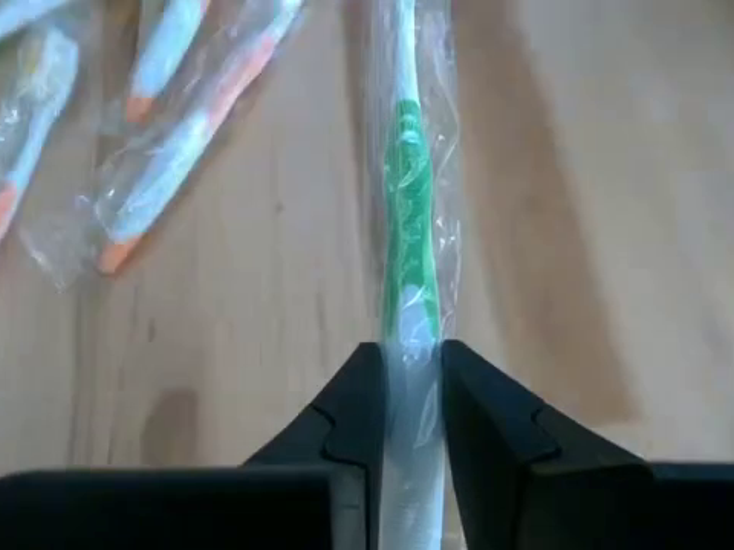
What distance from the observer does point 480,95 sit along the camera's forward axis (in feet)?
0.72

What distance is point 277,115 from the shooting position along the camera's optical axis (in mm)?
204

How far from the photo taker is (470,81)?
221 millimetres

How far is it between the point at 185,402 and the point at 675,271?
186mm

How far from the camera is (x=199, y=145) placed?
193mm

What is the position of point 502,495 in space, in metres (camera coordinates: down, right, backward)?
(0.029, 0.018, -0.066)

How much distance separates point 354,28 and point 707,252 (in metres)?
0.18

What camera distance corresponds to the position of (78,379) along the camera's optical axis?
6.16 inches

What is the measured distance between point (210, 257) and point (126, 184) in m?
0.04

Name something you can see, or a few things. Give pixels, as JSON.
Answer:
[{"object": "wrapped green handle", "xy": [407, 199]}]

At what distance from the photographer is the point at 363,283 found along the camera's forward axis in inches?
7.03

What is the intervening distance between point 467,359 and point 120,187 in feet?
0.49

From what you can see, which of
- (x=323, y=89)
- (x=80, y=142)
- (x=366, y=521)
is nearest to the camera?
(x=366, y=521)

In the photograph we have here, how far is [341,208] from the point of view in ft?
0.62

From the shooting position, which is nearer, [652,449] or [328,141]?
[652,449]

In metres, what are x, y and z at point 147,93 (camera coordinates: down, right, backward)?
(-0.073, -0.089, -0.200)

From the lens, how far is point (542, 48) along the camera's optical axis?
234mm

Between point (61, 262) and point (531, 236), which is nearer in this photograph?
point (61, 262)
